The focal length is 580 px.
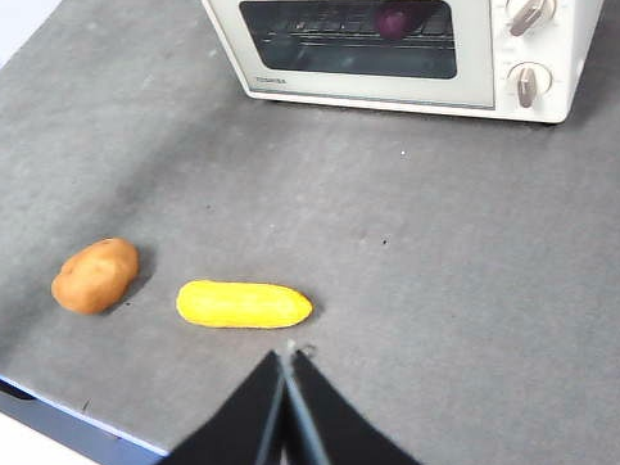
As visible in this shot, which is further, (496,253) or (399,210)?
(399,210)

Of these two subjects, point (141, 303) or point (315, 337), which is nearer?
point (315, 337)

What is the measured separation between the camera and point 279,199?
2.093 ft

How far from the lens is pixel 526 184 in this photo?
1.839ft

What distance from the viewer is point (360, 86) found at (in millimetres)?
632

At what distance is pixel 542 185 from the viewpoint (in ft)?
1.821

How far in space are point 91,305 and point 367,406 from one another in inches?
11.79

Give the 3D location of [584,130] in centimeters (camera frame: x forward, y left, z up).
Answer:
(57.8, -26.6, 9.9)

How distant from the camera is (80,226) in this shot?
2.303 feet

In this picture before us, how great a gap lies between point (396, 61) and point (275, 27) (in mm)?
133

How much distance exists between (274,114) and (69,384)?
1.274 feet

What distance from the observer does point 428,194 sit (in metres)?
0.586

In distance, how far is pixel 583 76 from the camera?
61.8 cm

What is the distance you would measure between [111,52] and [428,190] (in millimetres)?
590

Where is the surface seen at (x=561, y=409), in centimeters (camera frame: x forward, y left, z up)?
(43.8, -18.8, -13.2)

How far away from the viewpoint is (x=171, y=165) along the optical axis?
0.720 m

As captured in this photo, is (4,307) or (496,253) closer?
(496,253)
